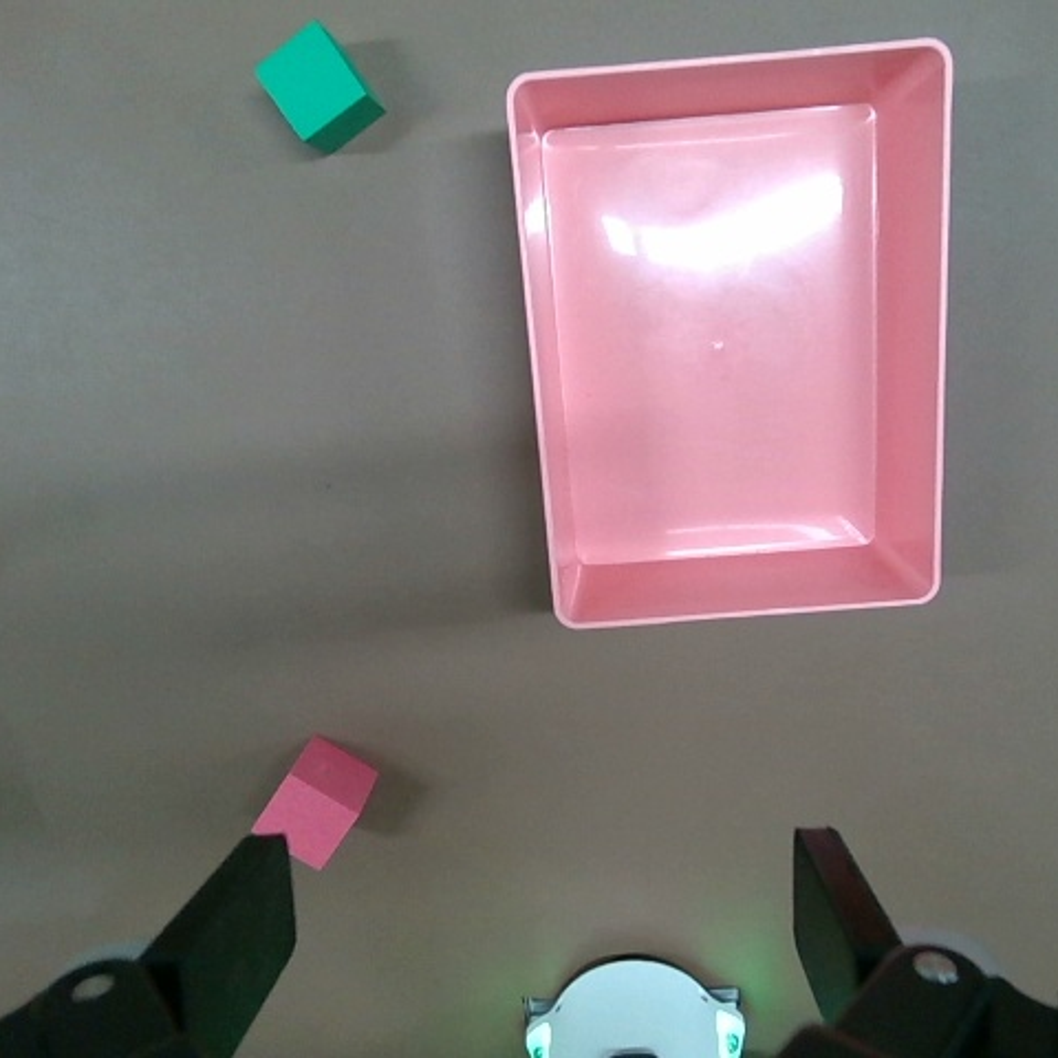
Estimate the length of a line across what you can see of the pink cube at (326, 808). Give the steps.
Actual size ≈ 5.9 cm
Edge pixels: (282, 780), (351, 824)
Size in pixels = √((351 − 282)² + (824 − 780)²) = 82 px
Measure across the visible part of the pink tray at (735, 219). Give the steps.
Actual size ≈ 32.5 cm
Edge pixels: (727, 59), (774, 612)
Size in pixels = √((774 − 727)² + (612 − 59)²) = 555 px
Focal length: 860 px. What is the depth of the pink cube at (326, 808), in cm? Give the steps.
Depth = focal length × actual size / size in pixels = 860 × 5.9 / 82 = 61.9 cm
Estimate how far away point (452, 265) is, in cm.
57.6
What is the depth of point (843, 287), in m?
0.575
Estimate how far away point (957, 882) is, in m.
0.701
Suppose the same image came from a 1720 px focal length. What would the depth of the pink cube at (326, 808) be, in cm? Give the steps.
Depth = focal length × actual size / size in pixels = 1720 × 5.9 / 82 = 123.8 cm
